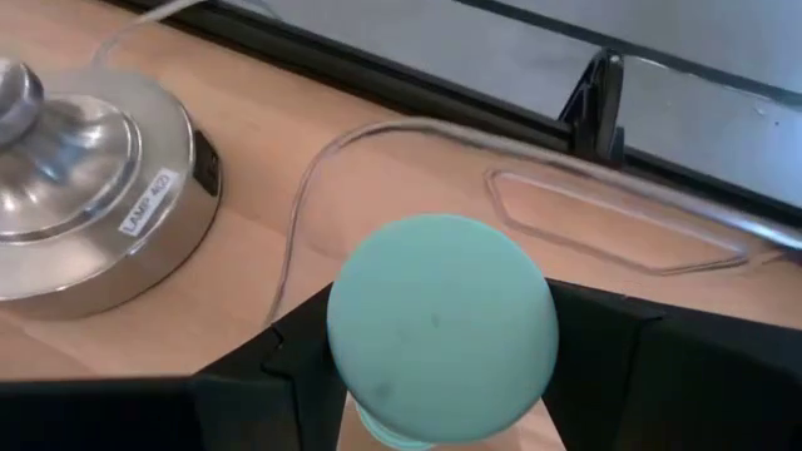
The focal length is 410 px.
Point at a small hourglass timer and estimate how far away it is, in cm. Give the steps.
Position in the image: (441, 320)
Edge pixels: (331, 347), (554, 310)
Apparent size = √((554 - 331)² + (347 - 310)²) = 226 px
Real size ≈ 4.3 cm
Depth = focal length × real size / apparent size = 410 × 4.3 / 226 = 7.8 cm
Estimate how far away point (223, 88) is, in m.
0.25
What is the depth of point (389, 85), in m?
0.24
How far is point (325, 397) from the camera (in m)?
0.07
